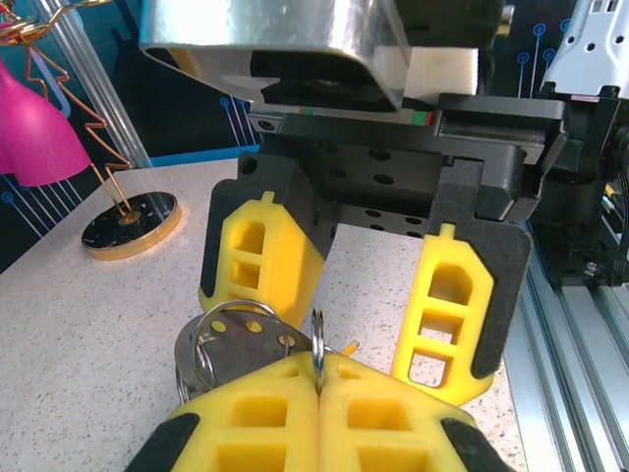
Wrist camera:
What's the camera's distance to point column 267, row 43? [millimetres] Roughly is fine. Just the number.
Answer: 61
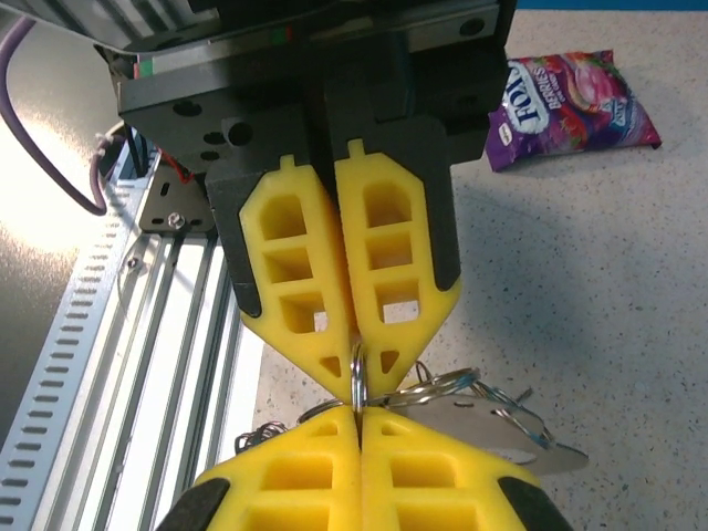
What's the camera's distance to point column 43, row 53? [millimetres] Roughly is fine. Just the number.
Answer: 507
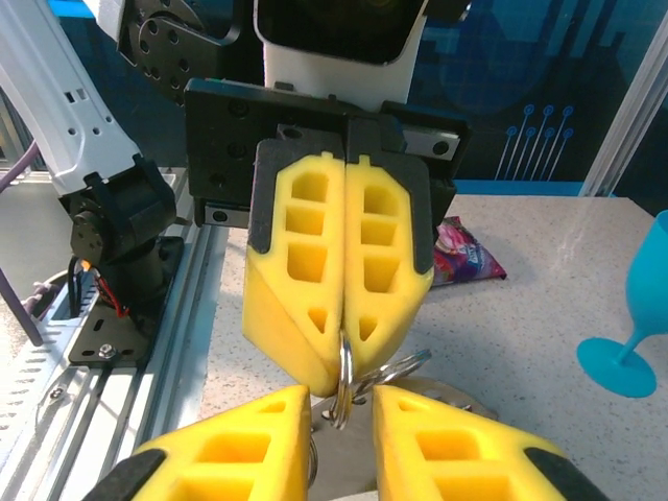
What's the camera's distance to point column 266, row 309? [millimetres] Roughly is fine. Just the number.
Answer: 104
